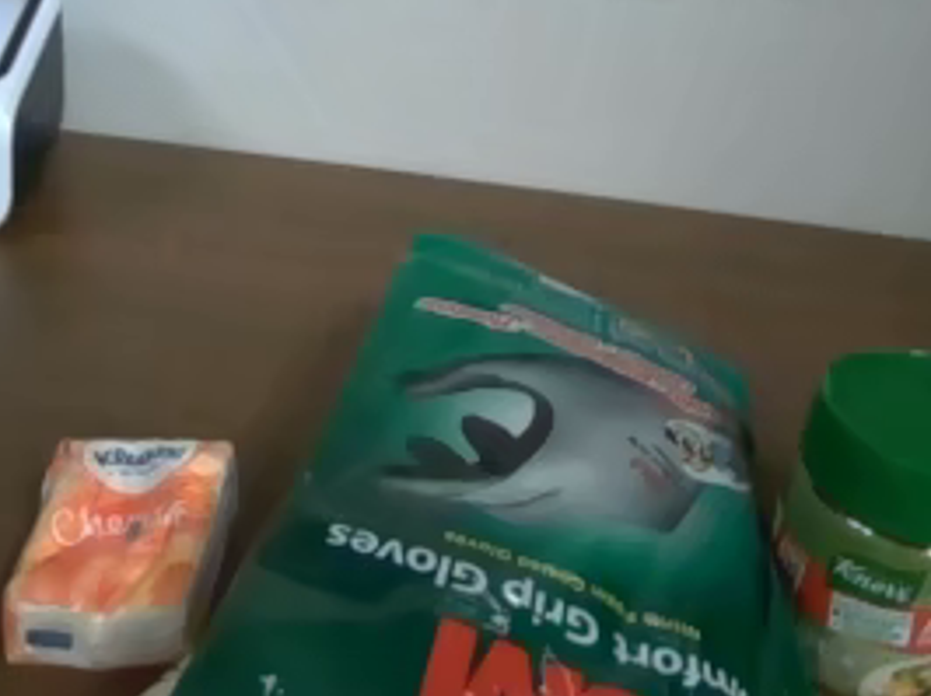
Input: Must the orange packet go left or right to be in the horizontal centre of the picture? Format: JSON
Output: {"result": "right"}
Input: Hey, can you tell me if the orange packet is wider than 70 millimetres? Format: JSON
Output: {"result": false}
